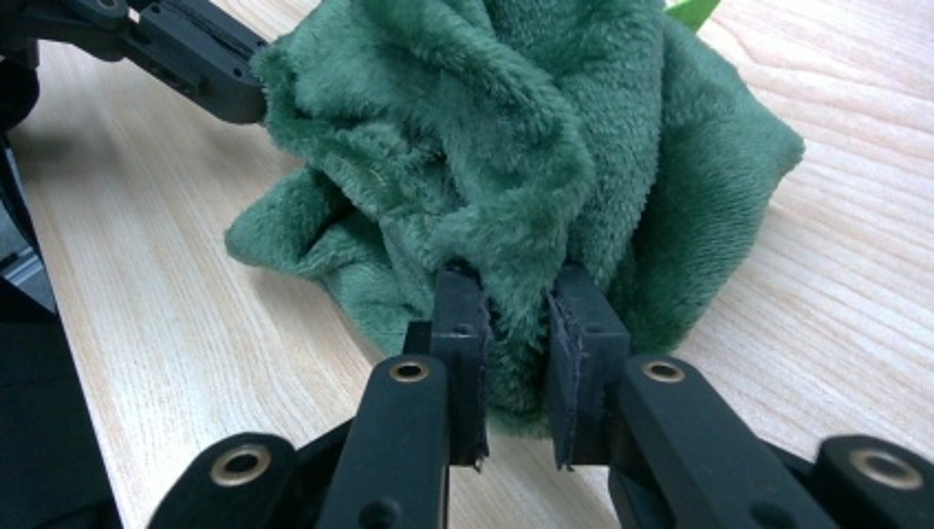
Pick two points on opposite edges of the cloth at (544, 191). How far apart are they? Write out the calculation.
Real size ≈ 12.6 cm
Edges: (293, 33), (712, 297)
Apparent size = √((712 − 293)² + (297 − 33)²) = 495 px
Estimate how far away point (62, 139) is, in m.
0.240
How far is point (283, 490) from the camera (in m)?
0.052
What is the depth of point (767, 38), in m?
0.174
